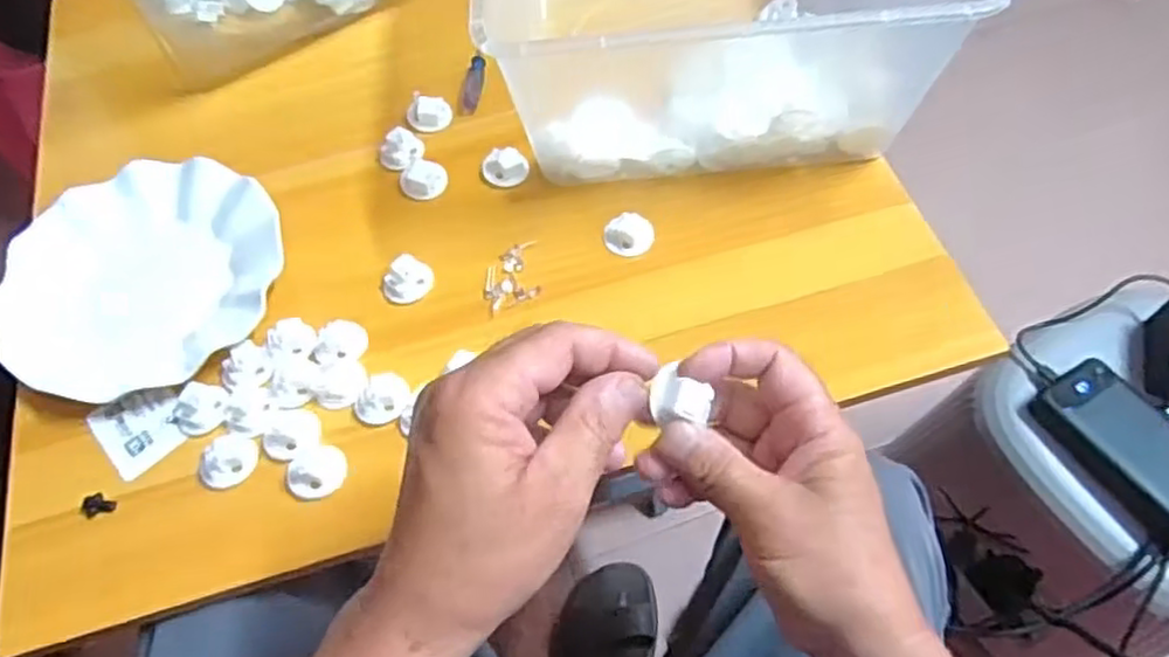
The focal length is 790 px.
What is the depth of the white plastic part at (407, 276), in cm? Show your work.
Edges: (381, 279), (434, 279)
True span ≈ 3.5 cm
Apparent span = 434 - 381 = 53 px
Distance from the camera = focal length * true span / apparent span = 790 * 3.5 / 53 = 52.2 cm
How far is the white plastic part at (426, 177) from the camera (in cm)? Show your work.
Edges: (398, 180), (448, 180)
True span ≈ 3.6 cm
Apparent span = 448 - 398 = 50 px
Distance from the camera = focal length * true span / apparent span = 790 * 3.6 / 50 = 56.9 cm
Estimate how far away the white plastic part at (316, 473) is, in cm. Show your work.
Edges: (285, 473), (347, 473)
True span ≈ 3.6 cm
Apparent span = 347 - 285 = 62 px
Distance from the camera = focal length * true span / apparent span = 790 * 3.6 / 62 = 45.9 cm
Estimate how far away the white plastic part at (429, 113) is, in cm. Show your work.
Edges: (405, 114), (453, 114)
True span ≈ 3.6 cm
Apparent span = 453 - 405 = 48 px
Distance from the camera = focal length * true span / apparent span = 790 * 3.6 / 48 = 59.2 cm
